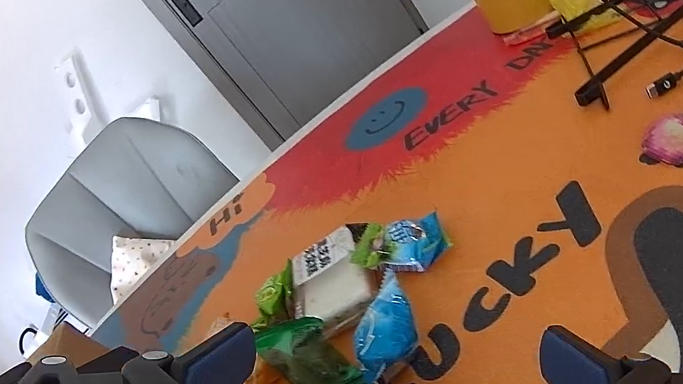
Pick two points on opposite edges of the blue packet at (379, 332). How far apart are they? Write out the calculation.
Actual size ≈ 3.1 cm
Edges: (360, 322), (415, 351)
Apparent size = √((415 - 360)² + (351 - 322)²) = 62 px
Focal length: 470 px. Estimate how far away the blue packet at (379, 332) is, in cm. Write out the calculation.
Depth = focal length × actual size / apparent size = 470 × 3.1 / 62 = 23.5 cm
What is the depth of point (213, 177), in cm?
92.0
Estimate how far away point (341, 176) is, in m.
0.417
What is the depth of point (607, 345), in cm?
18.3
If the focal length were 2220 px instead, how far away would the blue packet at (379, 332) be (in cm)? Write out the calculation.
Depth = focal length × actual size / apparent size = 2220 × 3.1 / 62 = 111.0 cm
